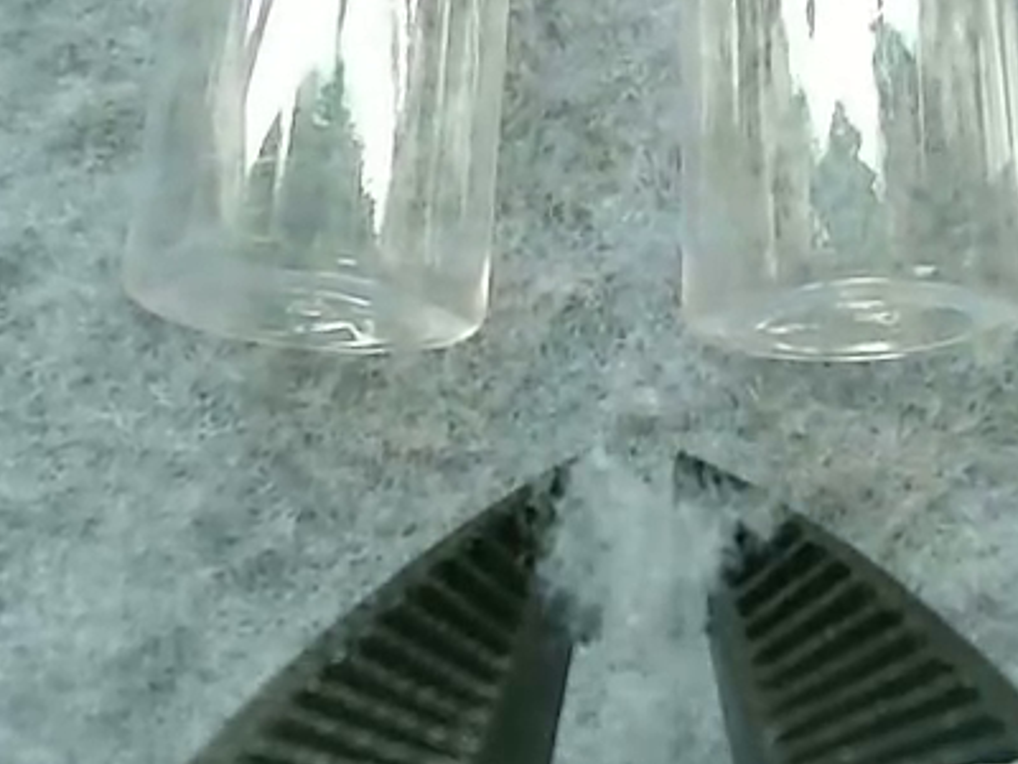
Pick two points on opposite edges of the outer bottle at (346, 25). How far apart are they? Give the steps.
True span ≈ 5.1 cm
Endpoints: (172, 14), (504, 36)
Span in pixels = √((504 − 172)² + (36 − 14)²) = 333 px
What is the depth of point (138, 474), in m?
0.16
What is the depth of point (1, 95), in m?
0.17
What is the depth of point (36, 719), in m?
0.15
